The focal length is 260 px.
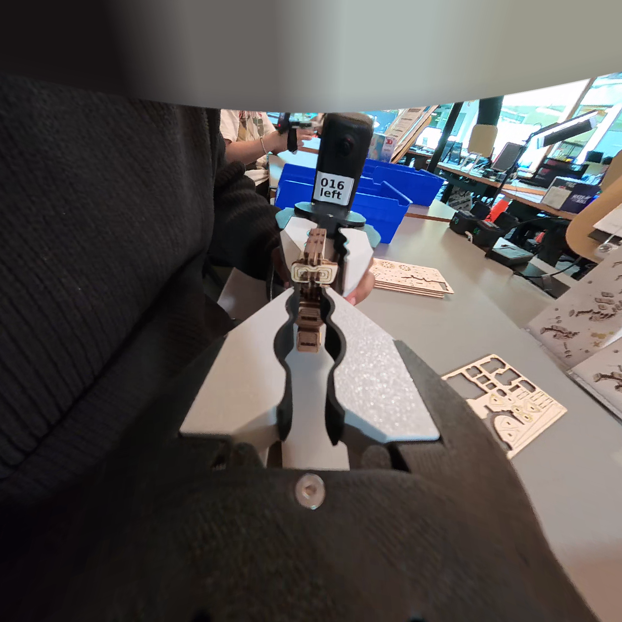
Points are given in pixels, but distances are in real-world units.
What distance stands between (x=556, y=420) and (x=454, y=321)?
16.7 cm

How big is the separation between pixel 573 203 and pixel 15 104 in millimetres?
2437

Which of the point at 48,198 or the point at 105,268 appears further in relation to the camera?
the point at 105,268

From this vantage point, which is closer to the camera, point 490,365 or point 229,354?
point 229,354

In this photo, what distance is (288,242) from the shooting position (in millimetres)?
187

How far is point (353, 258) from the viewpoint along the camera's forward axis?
0.587 feet

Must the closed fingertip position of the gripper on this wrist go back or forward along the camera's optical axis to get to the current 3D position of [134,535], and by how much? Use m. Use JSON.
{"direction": "back", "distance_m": 0.108}

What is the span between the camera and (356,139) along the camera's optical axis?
9.04 inches

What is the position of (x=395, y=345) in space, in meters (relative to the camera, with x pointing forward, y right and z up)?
(0.092, 0.030, -0.012)

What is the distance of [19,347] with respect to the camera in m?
0.103

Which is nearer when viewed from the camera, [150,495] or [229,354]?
[150,495]

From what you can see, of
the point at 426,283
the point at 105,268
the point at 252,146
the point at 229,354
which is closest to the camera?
the point at 229,354

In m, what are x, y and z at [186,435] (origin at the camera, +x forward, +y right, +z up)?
(0.063, -0.030, -0.030)

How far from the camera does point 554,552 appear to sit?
0.187 m

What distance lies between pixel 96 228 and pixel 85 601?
13.8 cm

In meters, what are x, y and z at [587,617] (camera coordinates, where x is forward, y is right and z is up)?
(0.040, 0.042, -0.047)

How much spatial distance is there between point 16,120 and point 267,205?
284 mm

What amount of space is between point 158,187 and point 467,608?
20.4cm

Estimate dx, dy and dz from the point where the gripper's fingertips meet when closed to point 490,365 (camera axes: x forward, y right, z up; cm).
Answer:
(18.7, 23.4, -8.6)

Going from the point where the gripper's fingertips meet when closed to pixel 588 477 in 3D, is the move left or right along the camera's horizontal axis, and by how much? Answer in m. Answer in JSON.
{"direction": "right", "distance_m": 0.253}

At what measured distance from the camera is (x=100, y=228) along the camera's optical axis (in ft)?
0.416

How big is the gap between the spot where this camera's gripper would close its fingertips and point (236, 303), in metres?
0.222

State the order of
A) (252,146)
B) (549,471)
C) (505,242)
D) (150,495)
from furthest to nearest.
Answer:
(252,146) → (505,242) → (549,471) → (150,495)

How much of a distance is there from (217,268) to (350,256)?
84.9 centimetres

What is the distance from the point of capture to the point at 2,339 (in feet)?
0.321

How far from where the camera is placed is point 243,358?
0.281 feet

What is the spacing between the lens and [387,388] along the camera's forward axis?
0.076m
